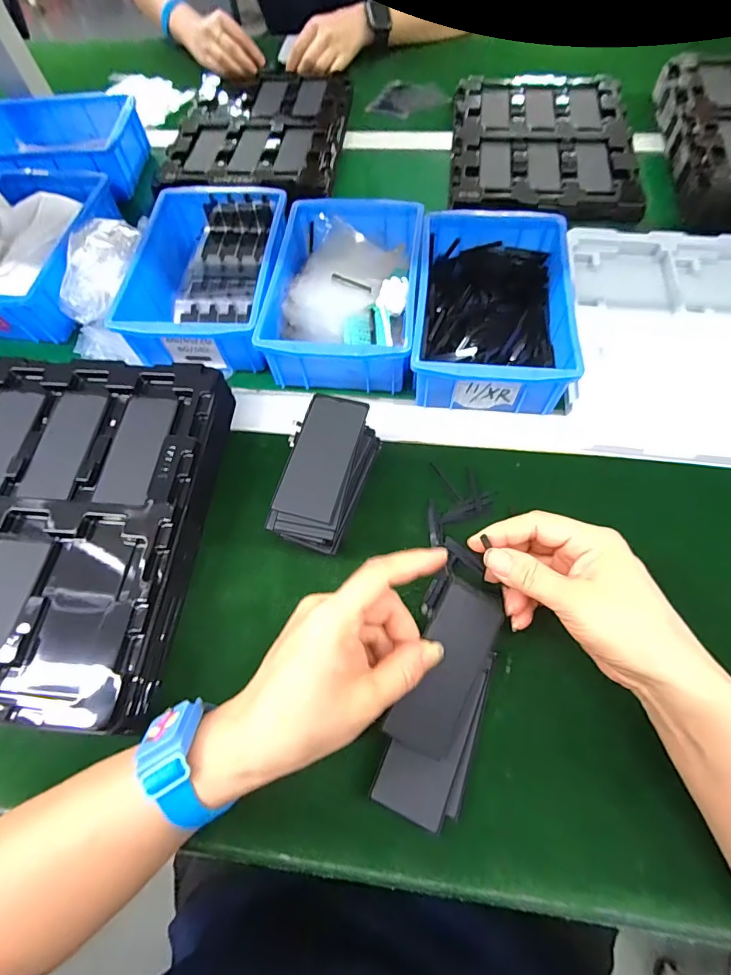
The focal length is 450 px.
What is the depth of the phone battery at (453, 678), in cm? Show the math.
Edge pixels: (484, 591), (411, 750)
Real span ≈ 10.6 cm
Span in pixels = √((484 - 411)² + (750 - 591)²) = 175 px
Distance = focal length × real span / span in pixels = 450 × 10.6 / 175 = 27.3 cm
